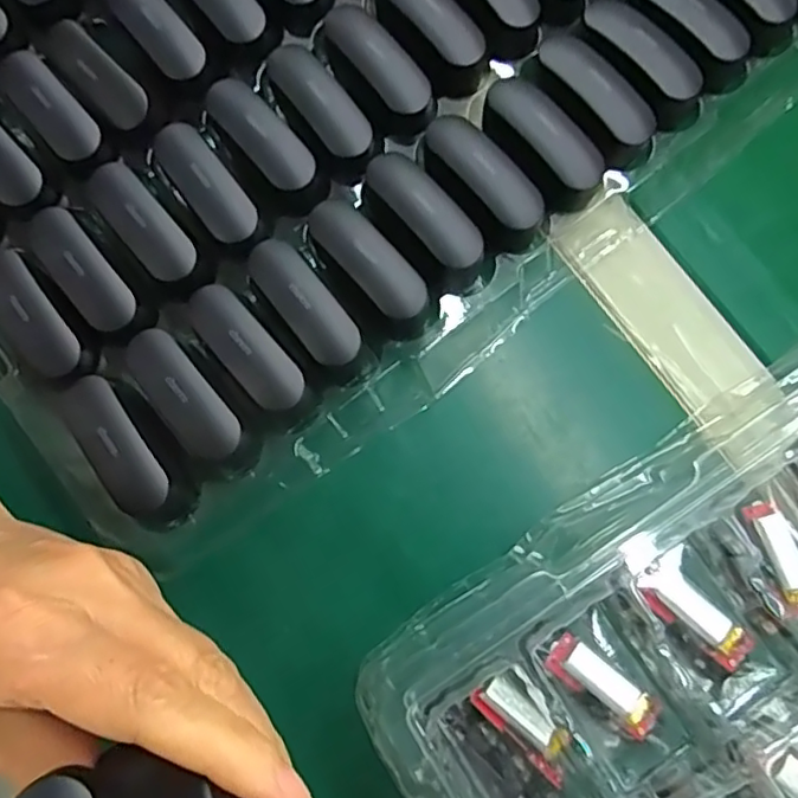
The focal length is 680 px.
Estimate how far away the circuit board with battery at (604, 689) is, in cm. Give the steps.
Edges: (550, 646), (653, 728)
True size ≈ 4.9 cm
Size in the image = √((653 - 550)² + (728 - 646)²) = 132 px
Distance from the camera = focal length · true size / size in the image = 680 · 4.9 / 132 = 25.2 cm
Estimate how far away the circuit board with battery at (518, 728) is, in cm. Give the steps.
Edges: (471, 692), (562, 782)
True size ≈ 4.8 cm
Size in the image = √((562 - 471)² + (782 - 692)²) = 128 px
Distance from the camera = focal length · true size / size in the image = 680 · 4.8 / 128 = 25.5 cm
